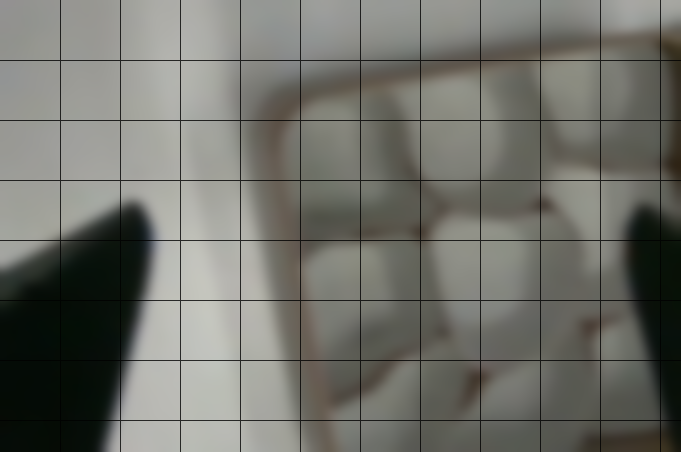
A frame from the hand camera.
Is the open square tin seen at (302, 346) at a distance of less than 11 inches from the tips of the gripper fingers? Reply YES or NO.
YES
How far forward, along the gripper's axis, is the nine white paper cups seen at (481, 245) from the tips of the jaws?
Roughly 4.2 inches.
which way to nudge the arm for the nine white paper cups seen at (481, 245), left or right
From what I can see, right.
